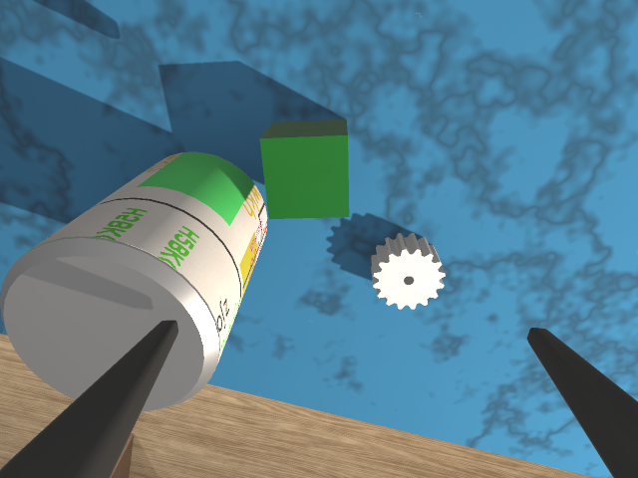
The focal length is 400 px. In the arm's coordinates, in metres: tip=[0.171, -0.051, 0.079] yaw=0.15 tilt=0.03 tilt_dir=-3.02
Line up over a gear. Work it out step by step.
Gear: pixel (407, 271)
Spot straight below the gripper: (346, 196)
Gap right in the image ≈ 0.034 m
Gap up in the image ≈ -0.035 m
Image right, in the arm's axes = (cos(yaw), sin(yaw)) = (cos(0.15), sin(0.15)) = (0.989, 0.149)
Image up, in the arm's axes = (-sin(yaw), cos(yaw)) = (-0.149, 0.989)
Move = gap right × image right + gap up × image up = 0.034 × (0.989, 0.149) + (-0.035) × (-0.149, 0.989) = (0.039, -0.030) m
Target = tip + move = (0.171, -0.051) + (0.039, -0.030) = (0.210, -0.081) m
Distance to move = √(0.039² + (-0.030)²) = 0.049 m
Lined up before moving (within 0.02 m)? 0.049 ≥ 0.02, so no
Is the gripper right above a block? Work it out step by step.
Block: pixel (306, 168)
Spot straight below the gripper: (346, 196)
Gap right in the image ≈ -0.019 m
Gap up in the image ≈ 0.026 m
Image right, in the arm's axes = (cos(yaw), sin(yaw)) = (cos(0.15), sin(0.15)) = (0.989, 0.149)
Image up, in the arm's axes = (-sin(yaw), cos(yaw)) = (-0.149, 0.989)
Move = gap right × image right + gap up × image up = -0.019 × (0.989, 0.149) + 0.026 × (-0.149, 0.989) = (-0.023, 0.023) m
Target = tip + move = (0.171, -0.051) + (-0.023, 0.023) = (0.148, -0.028) m
Distance to move = √((-0.023)² + 0.023²) = 0.033 m
Lined up (within 0.02 m)? 0.033 ≥ 0.02, so no
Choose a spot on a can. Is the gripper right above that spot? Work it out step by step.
Can: pixel (140, 278)
Spot straight below the gripper: (346, 196)
Gap right in the image ≈ -0.064 m
Gap up in the image ≈ 0.013 m (as if seen from straight overhead; perspective puts the point's pixel below the landing spot)
Image right, in the arm's axes = (cos(yaw), sin(yaw)) = (cos(0.15), sin(0.15)) = (0.989, 0.149)
Image up, in the arm's axes = (-sin(yaw), cos(yaw)) = (-0.149, 0.989)
Move = gap right × image right + gap up × image up = -0.064 × (0.989, 0.149) + 0.013 × (-0.149, 0.989) = (-0.065, 0.003) m
Target = tip + move = (0.171, -0.051) + (-0.065, 0.003) = (0.106, -0.048) m
Distance to move = √((-0.065)² + 0.003²) = 0.065 m
Lined up (within 0.02 m)? 0.065 ≥ 0.02, so no
